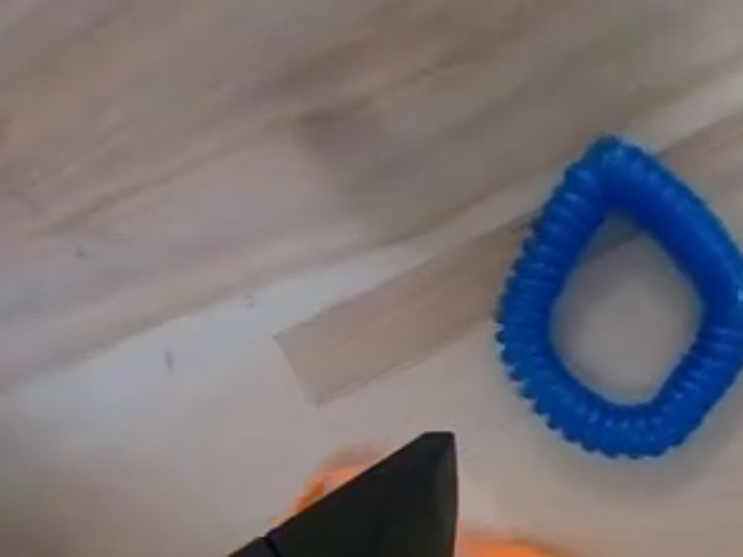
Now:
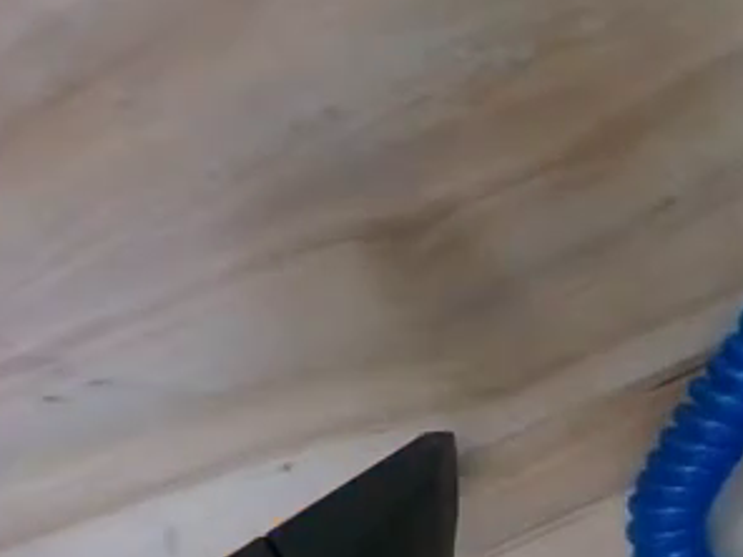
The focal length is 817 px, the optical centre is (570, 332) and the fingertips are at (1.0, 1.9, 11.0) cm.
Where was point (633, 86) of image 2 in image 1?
[486, 11]
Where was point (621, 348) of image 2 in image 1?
[491, 199]
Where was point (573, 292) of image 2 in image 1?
[453, 159]
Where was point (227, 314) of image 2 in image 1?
[210, 185]
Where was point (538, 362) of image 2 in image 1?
[429, 212]
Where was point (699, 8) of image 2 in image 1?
out of view
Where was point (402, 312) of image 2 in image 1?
[332, 179]
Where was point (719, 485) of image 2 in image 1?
[550, 312]
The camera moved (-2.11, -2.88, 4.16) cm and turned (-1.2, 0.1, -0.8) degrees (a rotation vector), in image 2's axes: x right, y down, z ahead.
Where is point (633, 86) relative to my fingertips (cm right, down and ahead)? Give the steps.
Match in image 1: (486, 11)
Lens distortion: small
With the camera's turn undone = (486, 11) rotated by (1.2, -0.1, 0.8) degrees = (488, -10)
Parallax in x = 488 - 633 = -145 px
Pixels from centre = 488 - 570 = -82 px
Depth = (focal length × move right - pixels from centre × move ahead) / parallax = (817 × (-2.11) - (-82) × 4.16) / (-145) = (-1723.87 - (-341.12)) / (-145) = -1382.75 / (-145) = 9.5 cm
Right of the camera = (x - centre x) × depth / focal length = (633 - 570) × 9.5 / 817 = 0.7 cm
Down from the camera = (y - centre y) × depth / focal length = (86 - 332) × 9.5 / 817 = -2.9 cm
From the fingertips = (right, down, depth) - fingertips = (0.7, -2.9, 9.5) - (1.0, 1.9, 11.0) = (-0.3, -4.8, -1.5) cm
Would closing now pinch that exact spot? no
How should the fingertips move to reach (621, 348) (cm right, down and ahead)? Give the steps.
Match in image 1: (491, 199)
Lens distortion: small
With the camera's turn undone = (491, 199) rotated by (1.2, -0.1, 0.8) degrees = (491, 180)
Parallax in y = 180 - 348 = -168 px
Pixels from centre = 180 - 332 = -152 px
Depth = (focal length × move down - pixels from centre × move ahead) / parallax = (817 × (-2.88) - (-152) × 4.16) / (-168) = (-2352.96 - (-632.32)) / (-168) = -1720.64 / (-168) = 10.2 cm
Right of the camera = (x - centre x) × depth / focal length = (621 - 570) × 10.2 / 817 = 0.6 cm
Down from the camera = (y - centre y) × depth / focal length = (348 - 332) × 10.2 / 817 = 0.2 cm
From the fingertips = (right, down, depth) - fingertips = (0.6, 0.2, 10.2) - (1.0, 1.9, 11.0) = (-0.4, -1.7, -0.8) cm
Would closing now pinch that exact spot? no
